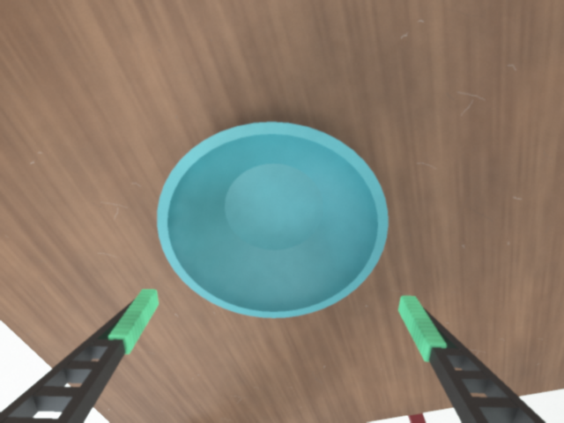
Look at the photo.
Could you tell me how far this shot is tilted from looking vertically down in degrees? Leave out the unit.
29
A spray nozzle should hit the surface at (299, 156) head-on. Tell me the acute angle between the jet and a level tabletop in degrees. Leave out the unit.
49
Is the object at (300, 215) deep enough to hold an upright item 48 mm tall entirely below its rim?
No.
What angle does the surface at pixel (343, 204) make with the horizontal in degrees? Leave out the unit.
42
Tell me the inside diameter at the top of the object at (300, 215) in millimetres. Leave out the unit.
96
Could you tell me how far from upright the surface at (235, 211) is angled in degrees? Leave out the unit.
90
